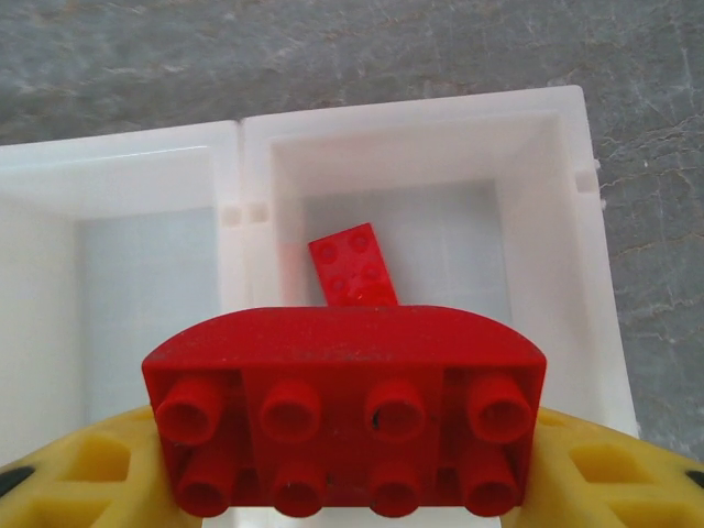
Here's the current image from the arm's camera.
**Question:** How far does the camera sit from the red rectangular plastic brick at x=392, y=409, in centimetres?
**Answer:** I'd estimate 6.7cm.

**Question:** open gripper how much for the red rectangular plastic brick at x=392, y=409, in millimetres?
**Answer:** Somewhere near 35mm.

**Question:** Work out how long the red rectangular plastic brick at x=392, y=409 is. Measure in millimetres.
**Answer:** My estimate is 58mm.

